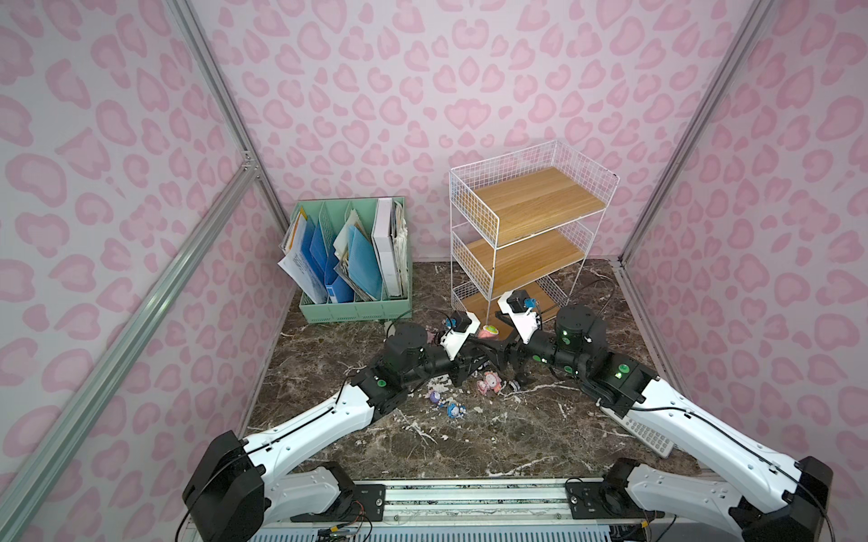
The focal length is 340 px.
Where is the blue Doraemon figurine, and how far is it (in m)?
(454, 411), 0.860 m
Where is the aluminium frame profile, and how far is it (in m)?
(163, 296), 0.631 m
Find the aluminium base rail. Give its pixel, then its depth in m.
(364, 502), 0.749 m
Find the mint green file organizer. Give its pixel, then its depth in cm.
(365, 310), 103.1 cm
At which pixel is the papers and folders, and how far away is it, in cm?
(359, 265), 95.7 cm
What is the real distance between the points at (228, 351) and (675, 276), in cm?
129.1
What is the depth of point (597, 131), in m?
0.93
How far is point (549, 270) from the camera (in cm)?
86.7
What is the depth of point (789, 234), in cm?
68.6
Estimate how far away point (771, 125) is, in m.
0.72
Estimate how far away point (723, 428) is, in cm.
44.5
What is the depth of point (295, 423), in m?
0.48
